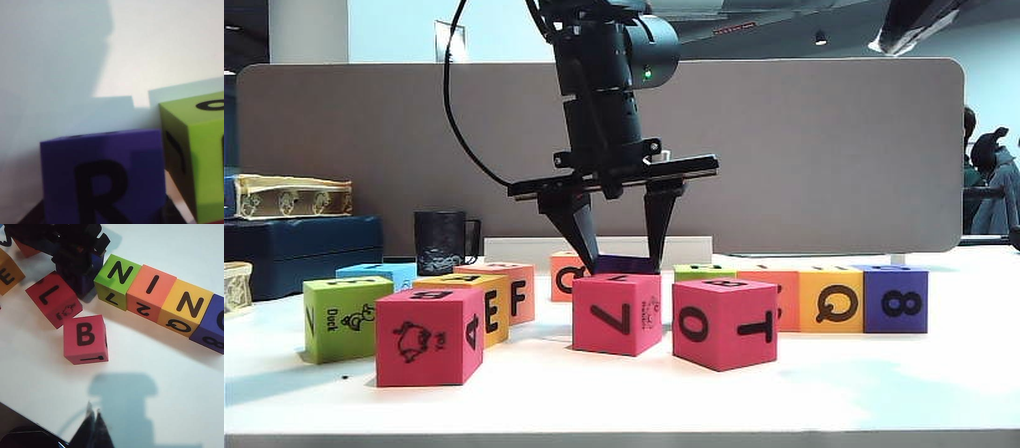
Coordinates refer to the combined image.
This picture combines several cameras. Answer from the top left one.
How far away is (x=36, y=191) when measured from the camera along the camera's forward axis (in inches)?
5.76

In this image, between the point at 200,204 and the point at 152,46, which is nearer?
the point at 200,204

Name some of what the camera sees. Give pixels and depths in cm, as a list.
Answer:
- purple block [104, 177]: 8.5 cm

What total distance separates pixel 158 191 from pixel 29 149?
3.52 inches

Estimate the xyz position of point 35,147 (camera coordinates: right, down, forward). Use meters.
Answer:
(-0.048, 0.022, 0.139)

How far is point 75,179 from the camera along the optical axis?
8.5 cm

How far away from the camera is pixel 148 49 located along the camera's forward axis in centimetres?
12.7

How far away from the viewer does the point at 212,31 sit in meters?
0.125

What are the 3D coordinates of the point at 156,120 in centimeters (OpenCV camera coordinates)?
(2.9, 0.6, 13.8)

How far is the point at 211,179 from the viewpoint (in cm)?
9.2

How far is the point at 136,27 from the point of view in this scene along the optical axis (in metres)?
0.124

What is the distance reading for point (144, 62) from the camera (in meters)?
0.129

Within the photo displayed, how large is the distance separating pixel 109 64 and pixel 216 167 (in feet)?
0.266

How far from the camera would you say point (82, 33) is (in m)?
0.124

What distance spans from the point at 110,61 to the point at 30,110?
57 millimetres

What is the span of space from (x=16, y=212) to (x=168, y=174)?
0.351ft

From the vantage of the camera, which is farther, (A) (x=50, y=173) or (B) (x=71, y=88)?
(B) (x=71, y=88)
